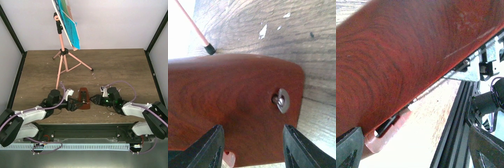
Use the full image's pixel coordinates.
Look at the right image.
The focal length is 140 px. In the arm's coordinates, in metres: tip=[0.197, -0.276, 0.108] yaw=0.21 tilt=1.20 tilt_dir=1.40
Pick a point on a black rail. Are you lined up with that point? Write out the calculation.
Black rail: pixel (452, 133)
Going straight down, the gripper lands at: (355, 152)
Gap right in the image ≈ 0.205 m
Gap up in the image ≈ 0.061 m
Image right, in the arm's axes = (cos(yaw), sin(yaw)) = (cos(0.21), sin(0.21)) = (0.978, 0.208)
Image up, in the arm's axes = (-sin(yaw), cos(yaw)) = (-0.208, 0.978)
Move = gap right × image right + gap up × image up = 0.205 × (0.978, 0.208) + 0.061 × (-0.208, 0.978) = (0.188, 0.102) m
Goal = tip + move = (0.197, -0.276) + (0.188, 0.102) = (0.385, -0.174) m
Length of the move = √(0.188² + 0.102²) = 0.214 m
Lined up (within 0.02 m)? 0.214 ≥ 0.02, so no
